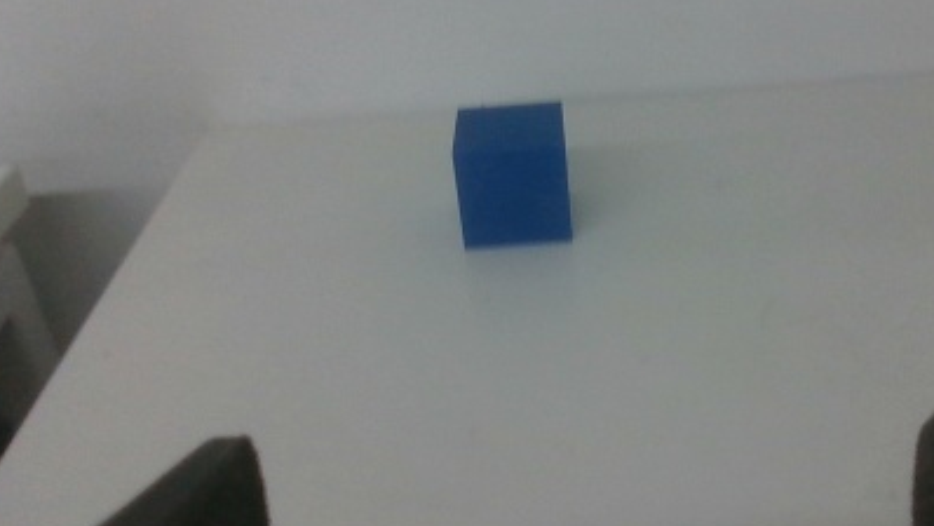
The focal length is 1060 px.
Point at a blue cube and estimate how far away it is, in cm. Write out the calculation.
Pixel: (517, 174)
Edges: (506, 107), (517, 245)
Size in the image = √((517 − 506)² + (245 − 107)²) = 138 px
Physical size ≈ 6.7 cm
Depth = focal length × physical size ÷ size in the image = 1060 × 6.7 ÷ 138 = 51.5 cm
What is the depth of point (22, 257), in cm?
68.2
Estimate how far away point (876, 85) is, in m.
0.631
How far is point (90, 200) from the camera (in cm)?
66.5
